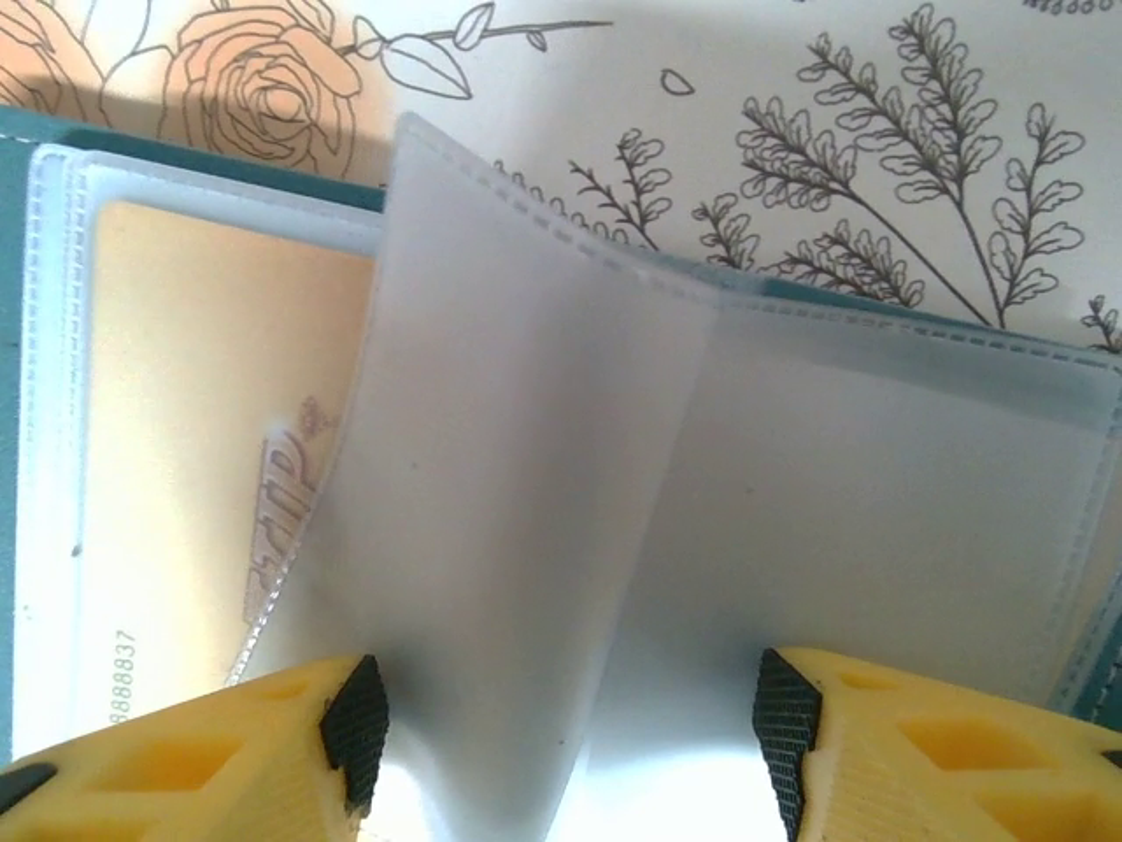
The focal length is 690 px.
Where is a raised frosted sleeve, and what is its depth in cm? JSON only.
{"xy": [528, 441], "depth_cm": 9.1}
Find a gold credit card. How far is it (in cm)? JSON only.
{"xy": [177, 456], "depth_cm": 9.8}
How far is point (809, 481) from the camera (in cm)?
8.9
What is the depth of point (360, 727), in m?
0.08
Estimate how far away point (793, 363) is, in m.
0.09
